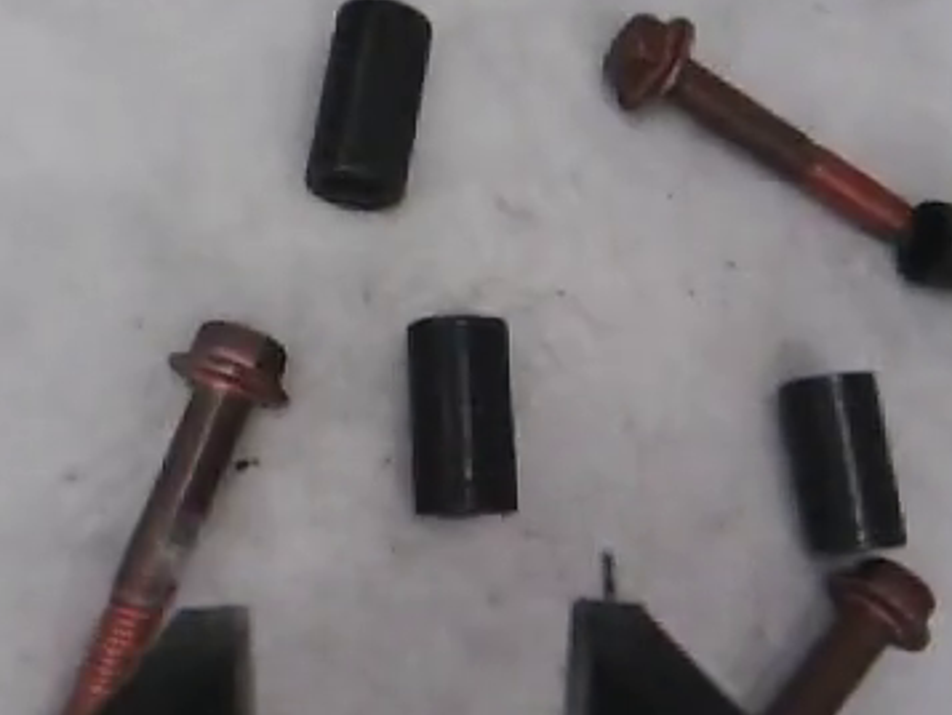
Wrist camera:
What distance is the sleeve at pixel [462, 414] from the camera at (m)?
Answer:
0.219 m
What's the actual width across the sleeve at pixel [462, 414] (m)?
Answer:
0.017 m
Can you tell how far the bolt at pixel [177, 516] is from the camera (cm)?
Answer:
20.4 cm
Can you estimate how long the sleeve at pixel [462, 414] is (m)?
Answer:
0.034 m
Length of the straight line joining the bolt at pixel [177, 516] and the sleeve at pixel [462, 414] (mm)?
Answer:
50 mm
